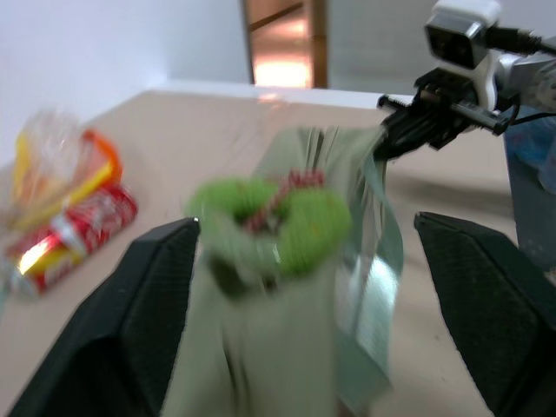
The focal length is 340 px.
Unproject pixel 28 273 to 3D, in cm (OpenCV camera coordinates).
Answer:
(-23.7, 6.2, 32.1)

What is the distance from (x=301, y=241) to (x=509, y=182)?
39.8 centimetres

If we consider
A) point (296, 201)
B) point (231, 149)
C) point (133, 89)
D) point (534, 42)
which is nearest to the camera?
point (296, 201)

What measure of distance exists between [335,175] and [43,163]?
0.322 m

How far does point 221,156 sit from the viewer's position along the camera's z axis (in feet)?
1.760

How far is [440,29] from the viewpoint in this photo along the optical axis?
248 millimetres

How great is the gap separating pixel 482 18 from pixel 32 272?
1.418ft

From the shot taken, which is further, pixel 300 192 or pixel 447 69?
pixel 447 69

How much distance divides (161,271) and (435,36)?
276mm

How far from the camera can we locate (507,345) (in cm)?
6.4

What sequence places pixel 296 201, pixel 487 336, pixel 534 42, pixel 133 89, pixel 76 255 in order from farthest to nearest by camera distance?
pixel 133 89, pixel 76 255, pixel 534 42, pixel 296 201, pixel 487 336

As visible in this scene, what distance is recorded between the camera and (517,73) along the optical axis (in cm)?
30.4

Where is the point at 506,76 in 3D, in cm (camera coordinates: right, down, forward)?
(20.5, -11.9, 30.4)

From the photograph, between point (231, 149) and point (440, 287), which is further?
point (231, 149)

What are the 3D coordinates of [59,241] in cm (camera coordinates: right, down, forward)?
(-22.2, 3.5, 34.5)

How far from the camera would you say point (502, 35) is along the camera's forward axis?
0.769 feet

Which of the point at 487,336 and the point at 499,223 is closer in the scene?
the point at 487,336

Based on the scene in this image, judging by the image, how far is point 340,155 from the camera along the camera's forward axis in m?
0.228

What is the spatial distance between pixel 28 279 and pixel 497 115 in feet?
1.423

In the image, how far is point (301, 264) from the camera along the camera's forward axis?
0.143 meters

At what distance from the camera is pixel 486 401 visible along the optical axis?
0.072 metres

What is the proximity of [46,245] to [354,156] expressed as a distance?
0.311m

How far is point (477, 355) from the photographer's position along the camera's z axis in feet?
0.242
